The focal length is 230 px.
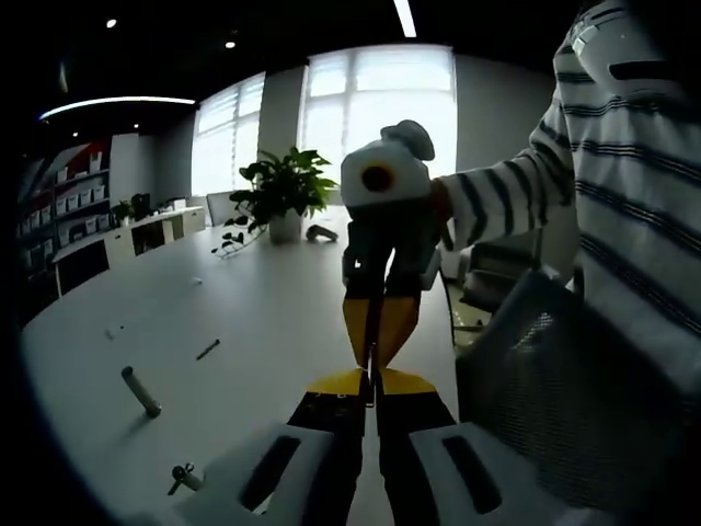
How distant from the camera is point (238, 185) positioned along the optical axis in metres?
2.824

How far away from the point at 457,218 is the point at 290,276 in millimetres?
409

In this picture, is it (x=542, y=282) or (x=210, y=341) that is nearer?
(x=542, y=282)

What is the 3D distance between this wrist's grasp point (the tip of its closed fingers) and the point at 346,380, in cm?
2.2

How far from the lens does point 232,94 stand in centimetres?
237.1

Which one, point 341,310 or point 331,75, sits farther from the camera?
point 331,75

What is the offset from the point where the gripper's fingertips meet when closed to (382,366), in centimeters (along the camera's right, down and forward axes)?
(0.6, 0.2, 1.7)

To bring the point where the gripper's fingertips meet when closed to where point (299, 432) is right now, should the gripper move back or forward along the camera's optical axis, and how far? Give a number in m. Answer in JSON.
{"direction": "back", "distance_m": 0.060}

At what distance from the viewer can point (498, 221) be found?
25.4 cm

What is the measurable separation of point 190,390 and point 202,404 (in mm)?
31

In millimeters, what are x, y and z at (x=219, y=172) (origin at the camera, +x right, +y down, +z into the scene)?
(-2281, -1475, 2848)

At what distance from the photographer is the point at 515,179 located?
0.240 meters

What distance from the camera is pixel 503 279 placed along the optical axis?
1.227 meters

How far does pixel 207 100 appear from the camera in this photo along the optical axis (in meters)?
2.480

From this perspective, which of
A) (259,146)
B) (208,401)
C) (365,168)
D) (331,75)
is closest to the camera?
(365,168)

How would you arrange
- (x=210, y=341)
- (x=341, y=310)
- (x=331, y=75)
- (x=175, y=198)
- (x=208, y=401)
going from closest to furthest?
(x=208, y=401)
(x=210, y=341)
(x=341, y=310)
(x=331, y=75)
(x=175, y=198)

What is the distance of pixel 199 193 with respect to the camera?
3065 mm

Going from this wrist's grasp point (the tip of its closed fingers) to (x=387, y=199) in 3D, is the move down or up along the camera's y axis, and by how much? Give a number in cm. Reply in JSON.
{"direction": "up", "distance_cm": 11.3}

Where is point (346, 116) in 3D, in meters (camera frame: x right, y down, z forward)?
(-0.221, -1.662, 2.159)

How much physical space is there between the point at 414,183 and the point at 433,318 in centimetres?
28.2

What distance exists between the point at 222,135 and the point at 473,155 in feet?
11.401

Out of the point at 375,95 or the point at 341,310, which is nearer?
the point at 341,310

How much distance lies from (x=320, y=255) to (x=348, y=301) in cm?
54.6

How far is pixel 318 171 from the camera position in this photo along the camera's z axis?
2.588 feet

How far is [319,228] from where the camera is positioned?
33.35 inches

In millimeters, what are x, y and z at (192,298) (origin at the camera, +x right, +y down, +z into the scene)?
(-377, 67, 394)

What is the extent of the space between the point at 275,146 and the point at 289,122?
0.348 metres
